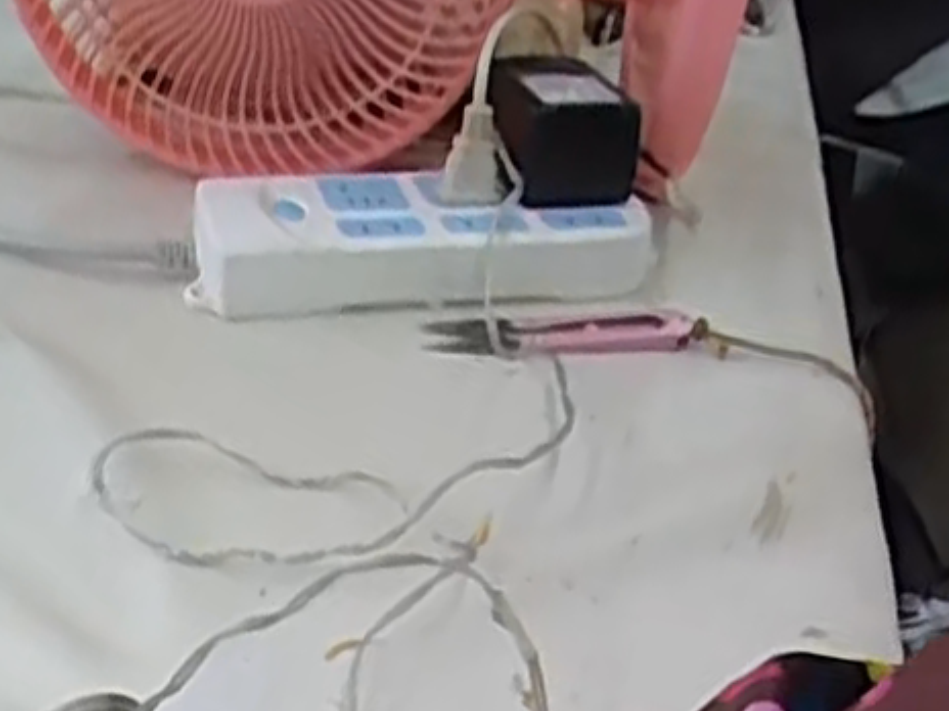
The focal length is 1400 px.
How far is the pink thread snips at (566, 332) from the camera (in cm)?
53.8
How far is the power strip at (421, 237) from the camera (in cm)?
56.7
